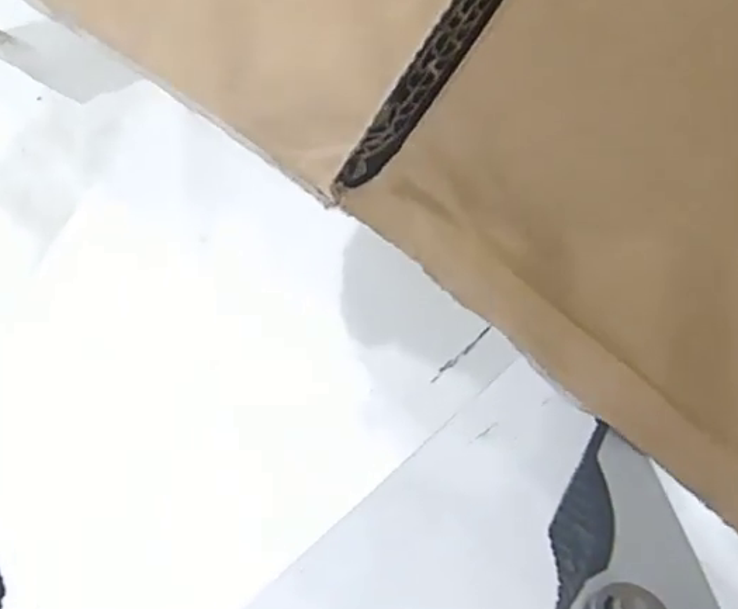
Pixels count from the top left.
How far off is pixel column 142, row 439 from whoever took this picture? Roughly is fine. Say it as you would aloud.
thirty-three centimetres
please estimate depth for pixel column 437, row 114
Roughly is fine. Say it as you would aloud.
thirteen centimetres
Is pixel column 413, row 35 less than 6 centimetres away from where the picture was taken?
nope
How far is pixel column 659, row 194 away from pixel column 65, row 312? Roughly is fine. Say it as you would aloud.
twenty-eight centimetres
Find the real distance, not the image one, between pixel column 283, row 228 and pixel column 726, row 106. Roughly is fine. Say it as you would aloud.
twenty-one centimetres
